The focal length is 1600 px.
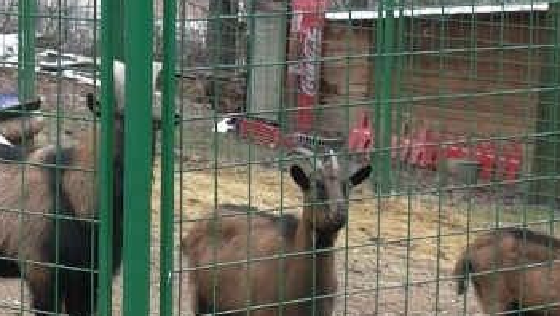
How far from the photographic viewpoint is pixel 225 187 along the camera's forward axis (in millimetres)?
13147

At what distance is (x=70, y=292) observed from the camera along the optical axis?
24.9 feet

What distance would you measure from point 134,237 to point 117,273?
1.78 meters

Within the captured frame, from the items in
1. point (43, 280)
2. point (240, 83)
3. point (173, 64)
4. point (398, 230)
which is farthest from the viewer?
point (398, 230)

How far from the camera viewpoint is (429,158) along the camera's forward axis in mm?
15463

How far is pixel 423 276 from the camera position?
11.6 meters

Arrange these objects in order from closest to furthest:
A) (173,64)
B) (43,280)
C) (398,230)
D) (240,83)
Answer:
(173,64)
(43,280)
(240,83)
(398,230)

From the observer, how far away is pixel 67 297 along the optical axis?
7.60 m

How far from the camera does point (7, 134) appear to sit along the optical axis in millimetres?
10918

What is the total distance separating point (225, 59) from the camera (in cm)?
1358

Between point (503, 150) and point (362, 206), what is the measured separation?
1742 millimetres

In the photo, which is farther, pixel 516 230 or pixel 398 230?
pixel 398 230

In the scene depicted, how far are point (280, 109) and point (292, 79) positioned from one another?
5536mm

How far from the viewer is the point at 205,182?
13.0 meters

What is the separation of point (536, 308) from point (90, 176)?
2464 millimetres

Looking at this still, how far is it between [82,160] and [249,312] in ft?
4.09

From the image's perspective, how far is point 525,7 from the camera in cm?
996

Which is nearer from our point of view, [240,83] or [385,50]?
[240,83]

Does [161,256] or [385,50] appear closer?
[161,256]

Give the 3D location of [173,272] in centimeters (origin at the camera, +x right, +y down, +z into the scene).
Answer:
(-43, 45, 638)

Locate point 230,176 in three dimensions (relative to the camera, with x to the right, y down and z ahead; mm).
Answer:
(-418, 155, 13556)

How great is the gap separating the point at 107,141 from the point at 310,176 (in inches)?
45.3

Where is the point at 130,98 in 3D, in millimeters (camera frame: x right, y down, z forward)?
(-573, -228, 6120)
